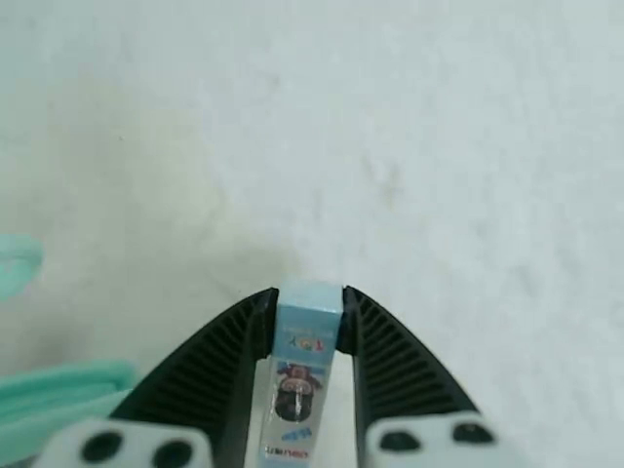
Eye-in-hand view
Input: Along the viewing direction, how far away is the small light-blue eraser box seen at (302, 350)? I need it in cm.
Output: Roughly 12.8 centimeters from the viewpoint.
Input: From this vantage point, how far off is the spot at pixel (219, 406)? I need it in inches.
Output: Looks like 3.5 inches.
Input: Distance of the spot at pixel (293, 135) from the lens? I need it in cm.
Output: I'd say 18.5 centimeters.
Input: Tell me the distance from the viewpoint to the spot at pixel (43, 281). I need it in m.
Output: It's about 0.195 meters away.
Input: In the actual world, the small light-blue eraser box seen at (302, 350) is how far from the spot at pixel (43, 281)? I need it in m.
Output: ~0.135 meters
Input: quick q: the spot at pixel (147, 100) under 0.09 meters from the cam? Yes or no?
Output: No
